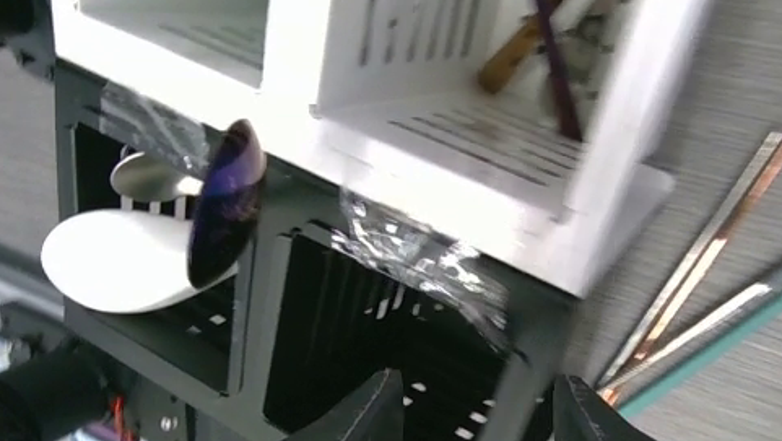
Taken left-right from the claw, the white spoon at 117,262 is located 13 cm left.
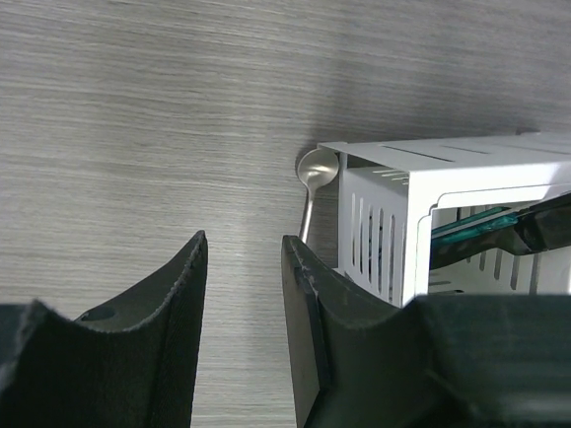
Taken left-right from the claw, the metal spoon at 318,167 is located 5 cm right.
